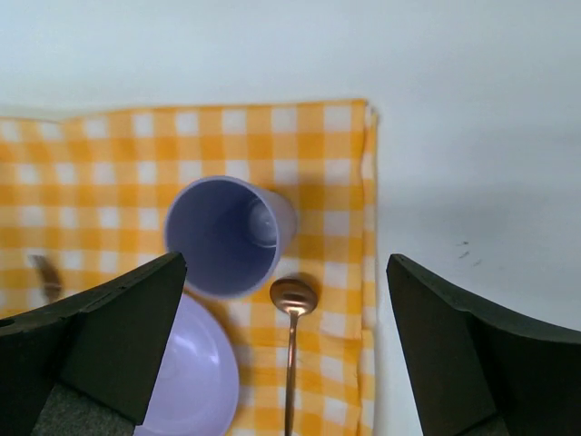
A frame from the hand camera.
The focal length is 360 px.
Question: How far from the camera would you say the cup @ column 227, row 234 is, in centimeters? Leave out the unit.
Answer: 33.2

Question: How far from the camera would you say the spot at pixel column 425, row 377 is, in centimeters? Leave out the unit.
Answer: 10.6

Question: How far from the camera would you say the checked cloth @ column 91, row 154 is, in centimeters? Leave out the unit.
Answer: 39.8

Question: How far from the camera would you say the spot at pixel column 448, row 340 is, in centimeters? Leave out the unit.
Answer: 9.0

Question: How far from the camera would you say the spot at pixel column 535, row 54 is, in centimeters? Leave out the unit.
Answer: 32.0

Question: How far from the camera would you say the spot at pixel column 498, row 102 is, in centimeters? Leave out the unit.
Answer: 32.8

